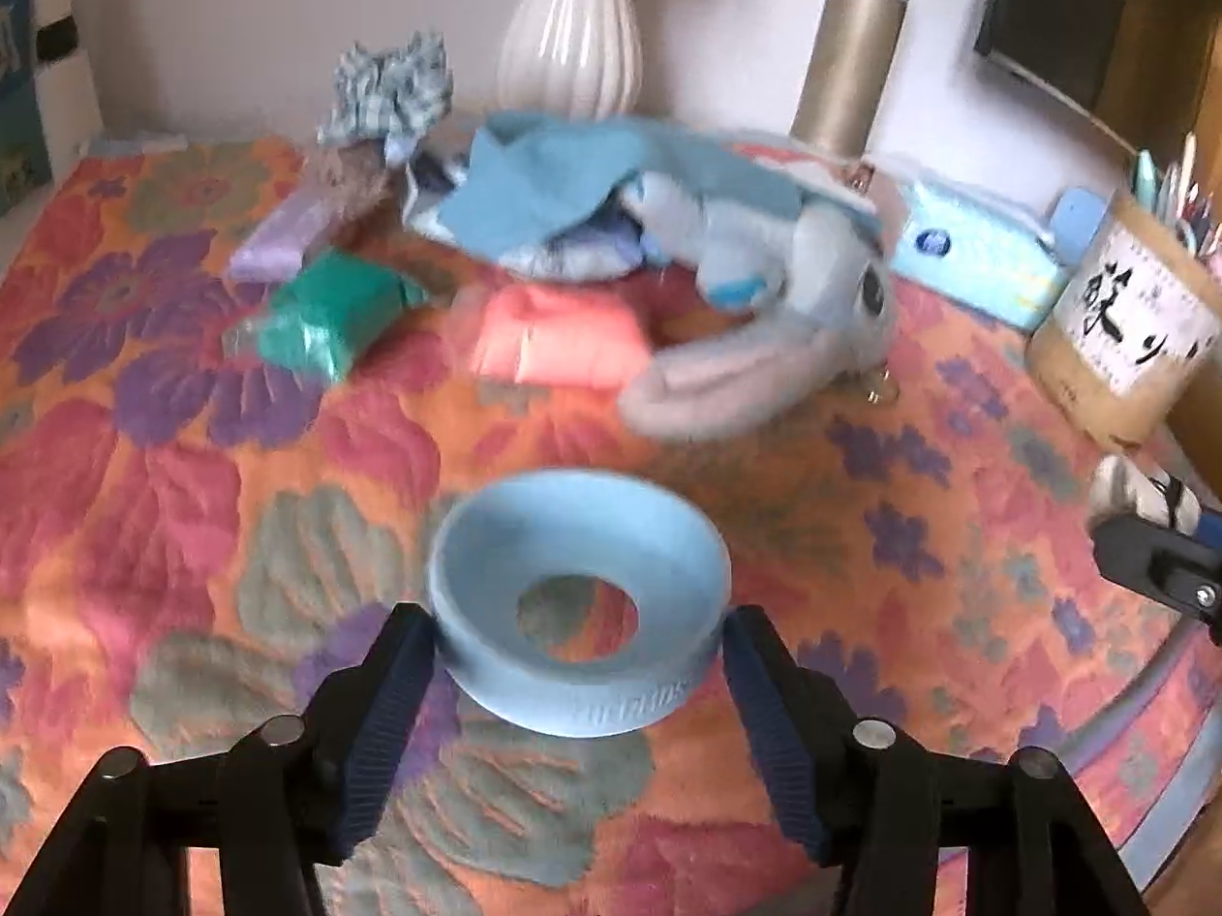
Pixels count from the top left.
[request] I'm curious how wide the coral pouch is.
[reply] Edge to edge, the coral pouch spans 1.4 inches.
[request] camera to the checked scrunchie distance pls
[reply] The checked scrunchie is at a depth of 6.5 inches.
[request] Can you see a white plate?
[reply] no
[request] Point to the white vase.
[reply] [572, 33]
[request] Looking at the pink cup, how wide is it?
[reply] I don't see a pink cup.
